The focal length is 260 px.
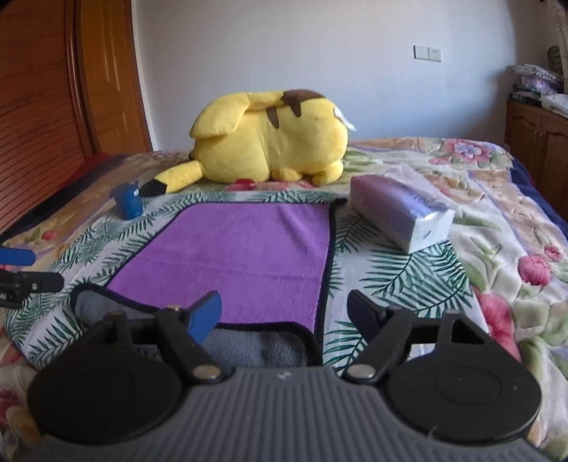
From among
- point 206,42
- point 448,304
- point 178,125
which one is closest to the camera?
point 448,304

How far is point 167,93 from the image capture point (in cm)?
152.5

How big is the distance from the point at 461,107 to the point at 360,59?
666 mm

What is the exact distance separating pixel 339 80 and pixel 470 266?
135.6 centimetres

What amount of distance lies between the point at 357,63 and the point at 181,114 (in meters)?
1.20

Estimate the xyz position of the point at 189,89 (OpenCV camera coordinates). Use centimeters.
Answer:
(-64.7, -96.4, 149.1)

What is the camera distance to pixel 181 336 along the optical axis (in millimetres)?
72

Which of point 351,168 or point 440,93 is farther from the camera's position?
point 440,93

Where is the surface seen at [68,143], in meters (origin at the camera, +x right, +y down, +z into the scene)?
(-0.761, -0.315, 0.642)

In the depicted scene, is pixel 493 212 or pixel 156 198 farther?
pixel 156 198

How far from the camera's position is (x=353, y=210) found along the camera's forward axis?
419mm

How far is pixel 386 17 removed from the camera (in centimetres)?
101.2

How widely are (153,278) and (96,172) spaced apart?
2.253ft

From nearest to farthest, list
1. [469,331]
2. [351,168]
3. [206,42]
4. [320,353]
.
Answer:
1. [469,331]
2. [320,353]
3. [351,168]
4. [206,42]

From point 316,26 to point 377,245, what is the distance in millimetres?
1427

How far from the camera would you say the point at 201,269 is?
31.7 cm

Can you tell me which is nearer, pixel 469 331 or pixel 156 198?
pixel 469 331

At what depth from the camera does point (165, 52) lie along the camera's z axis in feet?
4.43

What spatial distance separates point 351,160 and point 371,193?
1.125 ft

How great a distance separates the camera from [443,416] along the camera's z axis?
0.119ft

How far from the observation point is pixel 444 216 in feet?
0.99

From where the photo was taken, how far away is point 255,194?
50.0 centimetres

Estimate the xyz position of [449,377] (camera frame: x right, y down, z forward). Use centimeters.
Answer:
(4.0, 3.5, 4.7)
